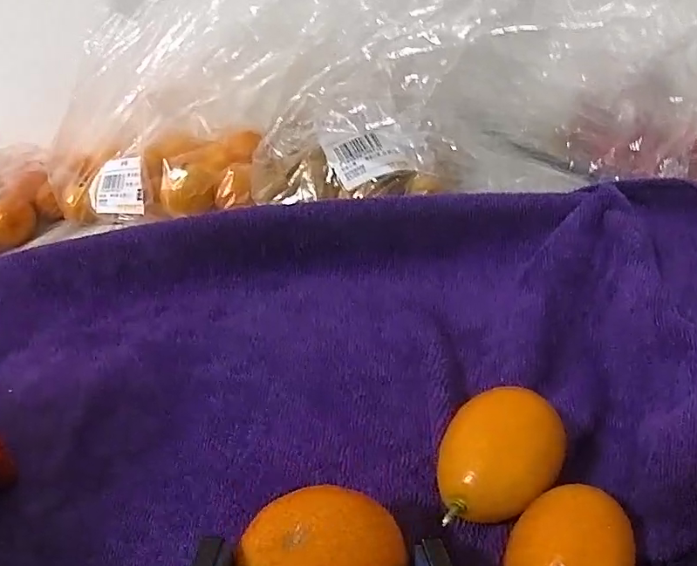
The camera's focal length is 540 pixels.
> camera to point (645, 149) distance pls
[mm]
~228 mm
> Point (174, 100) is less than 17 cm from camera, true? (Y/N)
N
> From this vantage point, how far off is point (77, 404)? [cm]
~19.3 cm
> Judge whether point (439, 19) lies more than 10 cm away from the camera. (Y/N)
Y
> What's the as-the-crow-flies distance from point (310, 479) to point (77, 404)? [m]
~0.108 m
